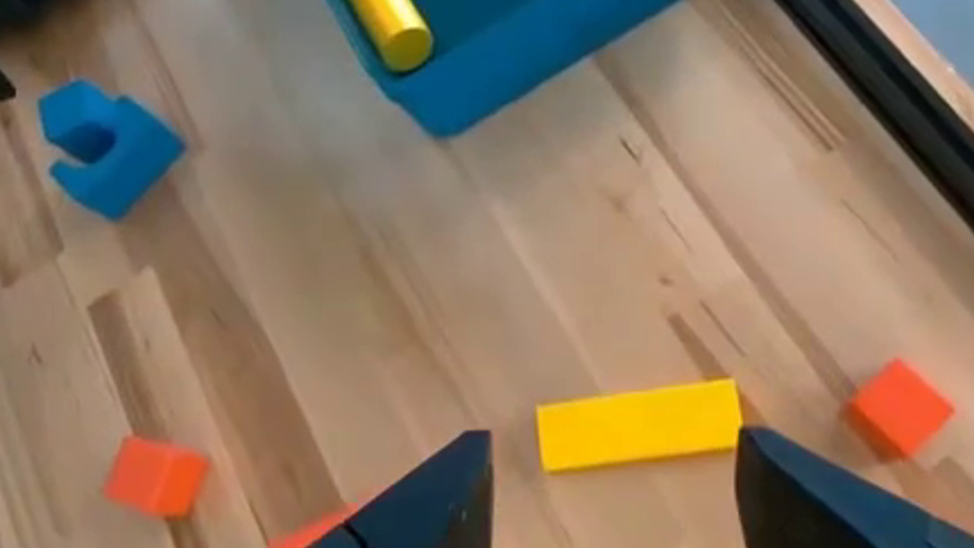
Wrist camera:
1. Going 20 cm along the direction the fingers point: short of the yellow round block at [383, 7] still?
Yes
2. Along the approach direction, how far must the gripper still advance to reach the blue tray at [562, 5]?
27.8 cm
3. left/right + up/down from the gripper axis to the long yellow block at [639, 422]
2.8 cm to the right, 9.7 cm down
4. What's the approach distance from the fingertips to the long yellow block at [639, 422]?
19.7 cm
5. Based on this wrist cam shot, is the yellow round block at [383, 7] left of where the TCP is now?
Yes
